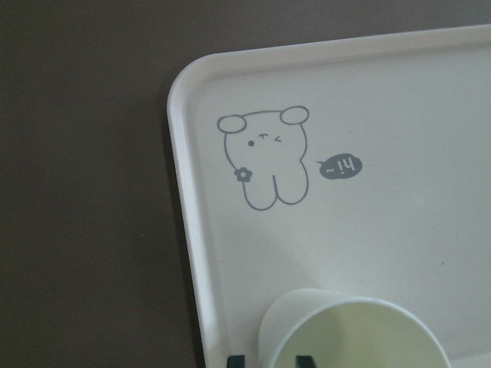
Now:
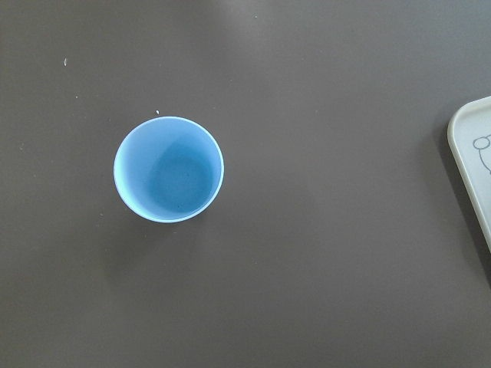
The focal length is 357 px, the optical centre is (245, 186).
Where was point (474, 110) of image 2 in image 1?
[228, 72]
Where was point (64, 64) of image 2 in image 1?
out of view
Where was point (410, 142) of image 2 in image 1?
[115, 107]
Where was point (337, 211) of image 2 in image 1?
out of view
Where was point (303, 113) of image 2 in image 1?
out of view
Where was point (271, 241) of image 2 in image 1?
out of view
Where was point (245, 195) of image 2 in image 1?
out of view
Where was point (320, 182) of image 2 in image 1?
out of view
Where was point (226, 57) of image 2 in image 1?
out of view
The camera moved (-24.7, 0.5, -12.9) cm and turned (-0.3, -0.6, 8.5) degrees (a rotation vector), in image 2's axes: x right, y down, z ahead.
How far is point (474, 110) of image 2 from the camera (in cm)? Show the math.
Match in image 1: (228, 72)
Lens distortion: small
Without the rotation = (228, 72) rotated by (0.3, 0.6, -8.5) degrees = (215, 74)
Shift in x = 215 - 474 = -259 px
Pixels from centre = 215 - 245 = -30 px
Depth = (focal length * move right - pixels from centre * move ahead) / shift = (357 * (-24.7) - (-30) * (-12.9)) / (-259) = (-8817.9 - 387) / (-259) = -9204.9 / (-259) = 35.5 cm
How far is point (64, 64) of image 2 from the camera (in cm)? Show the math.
Match in image 1: out of view, so can't triangulate
Depth: about 33.8 cm
